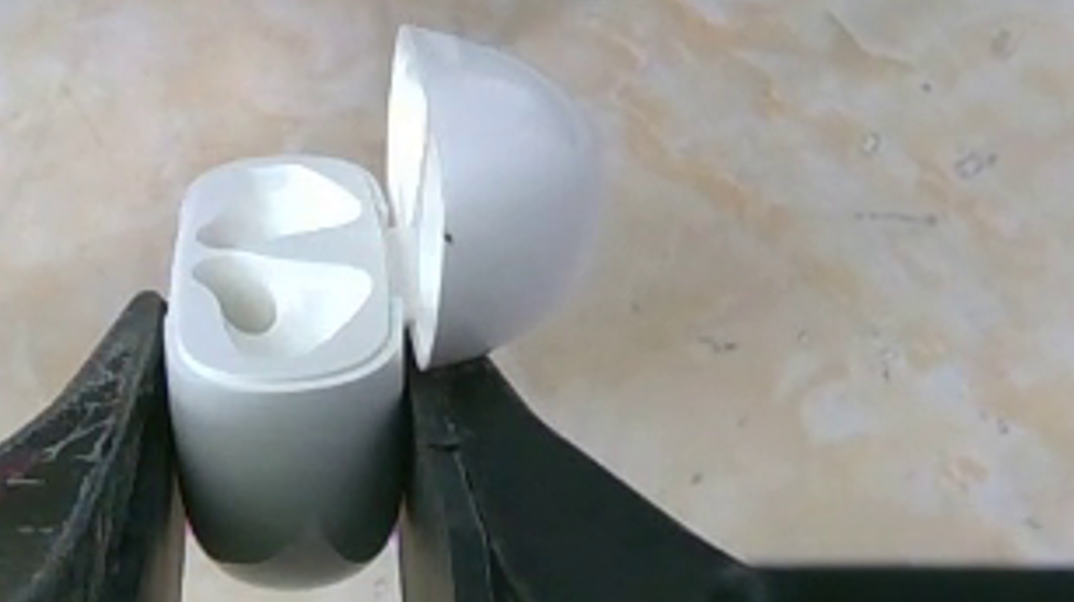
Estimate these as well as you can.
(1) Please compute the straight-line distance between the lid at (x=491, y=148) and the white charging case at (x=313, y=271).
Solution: 0.8 inches.
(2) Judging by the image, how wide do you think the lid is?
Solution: 0.8 inches.
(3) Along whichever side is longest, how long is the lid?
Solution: 1.1 inches.
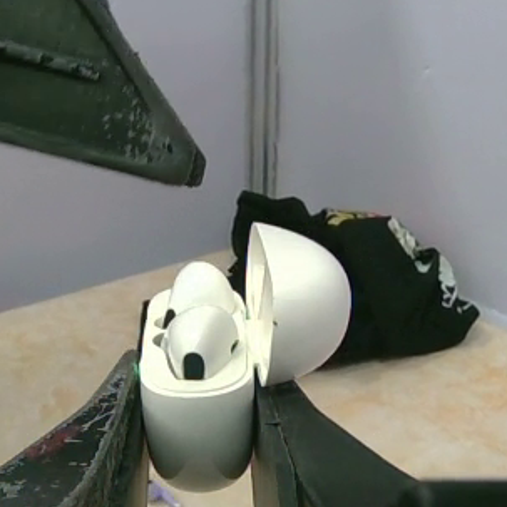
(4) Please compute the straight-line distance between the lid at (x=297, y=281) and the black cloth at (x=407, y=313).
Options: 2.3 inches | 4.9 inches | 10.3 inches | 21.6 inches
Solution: 21.6 inches
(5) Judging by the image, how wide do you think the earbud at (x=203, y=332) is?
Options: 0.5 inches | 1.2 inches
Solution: 0.5 inches
